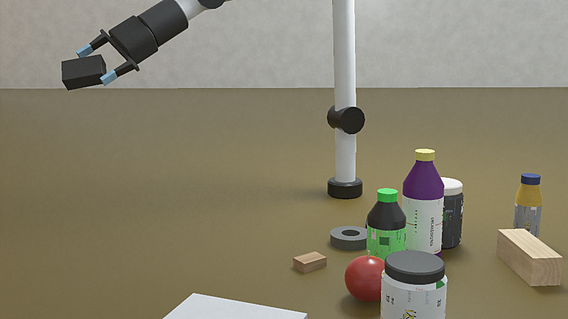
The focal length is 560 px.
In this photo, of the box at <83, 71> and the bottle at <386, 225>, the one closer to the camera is the bottle.
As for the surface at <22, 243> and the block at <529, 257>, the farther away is the surface at <22, 243>.
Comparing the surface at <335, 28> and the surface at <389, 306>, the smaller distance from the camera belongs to the surface at <389, 306>.
